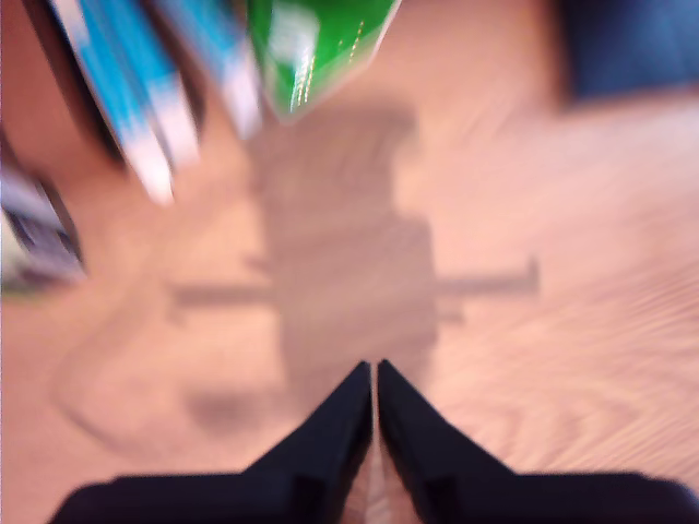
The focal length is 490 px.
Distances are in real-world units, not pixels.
- Euclidean distance point (359, 261) to point (541, 66): 0.15 metres.
- point (26, 252) depth estimate: 0.22 metres.
- point (327, 451) depth (from camera): 0.09 metres.
- point (192, 388) depth value: 0.26 metres.
